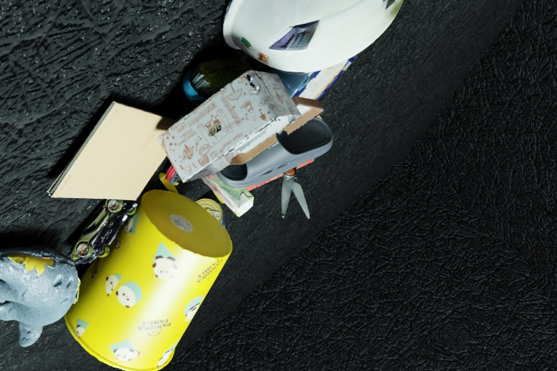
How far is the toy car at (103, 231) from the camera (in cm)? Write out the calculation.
Opposite edges: (123, 200), (77, 264)
Actual span parallel to the image plane ≈ 12.7 cm
Span in the image = √((123 − 77)² + (264 − 200)²) = 79 px
Focal length ≈ 630 px
Distance from the camera = focal length × actual span / span in the image = 630 × 12.7 / 79 = 101.3 cm
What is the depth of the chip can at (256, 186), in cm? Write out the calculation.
Opposite edges: (202, 179), (313, 161)
Actual span parallel to the image plane ≈ 23.0 cm
Span in the image = √((313 − 202)² + (179 − 161)²) = 112 px
Distance from the camera = focal length × actual span / span in the image = 630 × 23.0 / 112 = 129.4 cm
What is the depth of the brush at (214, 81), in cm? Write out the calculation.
Opposite edges: (188, 100), (243, 61)
Actual span parallel to the image plane ≈ 9.9 cm
Span in the image = √((243 − 188)² + (100 − 61)²) = 67 px
Distance from the camera = focal length × actual span / span in the image = 630 × 9.9 / 67 = 93.1 cm
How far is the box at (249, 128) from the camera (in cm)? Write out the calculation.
Opposite edges: (172, 166), (286, 90)
Actual span parallel to the image plane ≈ 21.0 cm
Span in the image = √((286 − 172)² + (166 − 90)²) = 137 px
Distance from the camera = focal length × actual span / span in the image = 630 × 21.0 / 137 = 96.6 cm
